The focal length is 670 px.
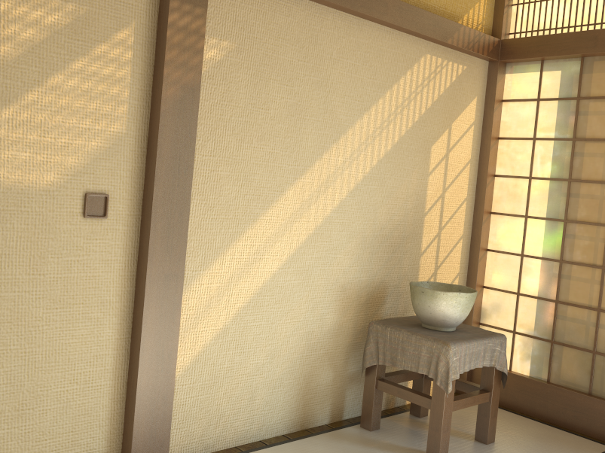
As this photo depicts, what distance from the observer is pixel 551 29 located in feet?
13.9

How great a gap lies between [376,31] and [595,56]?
1390 mm

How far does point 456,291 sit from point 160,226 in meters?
1.80

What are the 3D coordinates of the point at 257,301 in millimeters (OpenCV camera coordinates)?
(-223, 368, 3294)

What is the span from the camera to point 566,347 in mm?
4148

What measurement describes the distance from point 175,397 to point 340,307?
3.60 ft

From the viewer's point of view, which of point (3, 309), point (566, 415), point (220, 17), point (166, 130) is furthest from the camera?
point (566, 415)

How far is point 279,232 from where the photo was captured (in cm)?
334

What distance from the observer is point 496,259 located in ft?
14.8

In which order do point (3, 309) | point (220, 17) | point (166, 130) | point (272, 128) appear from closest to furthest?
point (3, 309)
point (166, 130)
point (220, 17)
point (272, 128)

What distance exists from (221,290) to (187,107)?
0.88 m

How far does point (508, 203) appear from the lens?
444cm

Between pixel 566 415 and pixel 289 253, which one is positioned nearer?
pixel 289 253

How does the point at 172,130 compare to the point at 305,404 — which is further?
the point at 305,404

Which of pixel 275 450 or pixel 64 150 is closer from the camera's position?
pixel 64 150

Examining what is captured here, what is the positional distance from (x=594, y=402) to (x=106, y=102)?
3.19m

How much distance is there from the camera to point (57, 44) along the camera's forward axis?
2.47m

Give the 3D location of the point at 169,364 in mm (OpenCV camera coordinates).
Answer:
(-574, 598, 2894)

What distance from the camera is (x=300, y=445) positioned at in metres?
3.38

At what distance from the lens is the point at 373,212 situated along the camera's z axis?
3.82m

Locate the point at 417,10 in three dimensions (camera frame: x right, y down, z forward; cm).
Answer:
(65, -123, 378)

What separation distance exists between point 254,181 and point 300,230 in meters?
0.41

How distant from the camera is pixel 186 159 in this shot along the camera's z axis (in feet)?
9.29
